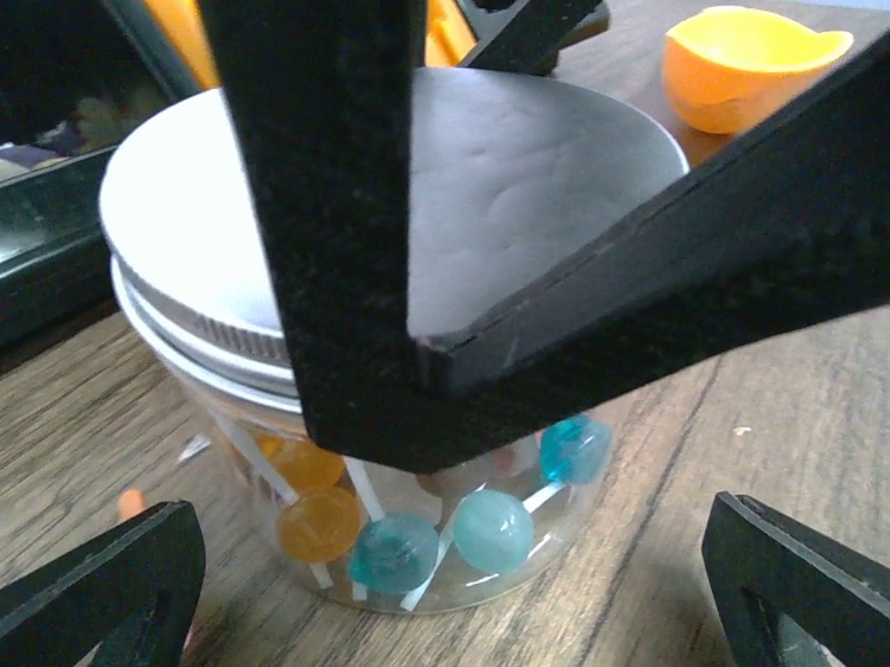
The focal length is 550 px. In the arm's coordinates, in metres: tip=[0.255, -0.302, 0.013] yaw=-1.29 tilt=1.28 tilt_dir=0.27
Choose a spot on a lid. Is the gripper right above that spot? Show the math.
Lid: pixel (505, 142)
Going straight down, the gripper lands at: (454, 536)
Gap right in the image ≈ 0.007 m
Gap up in the image ≈ 0.032 m
Image right, in the arm's axes = (cos(yaw), sin(yaw)) = (cos(-1.29), sin(-1.29)) = (0.277, -0.961)
Image up, in the arm's axes = (-sin(yaw), cos(yaw)) = (0.961, 0.277)
Move = gap right × image right + gap up × image up = 0.007 × (0.277, -0.961) + 0.032 × (0.961, 0.277) = (0.033, 0.002) m
Goal = tip + move = (0.255, -0.302) + (0.033, 0.002) = (0.288, -0.300) m
Distance to move = √(0.033² + 0.002²) = 0.033 m
Lined up (within 0.02 m)? 0.033 ≥ 0.02, so no
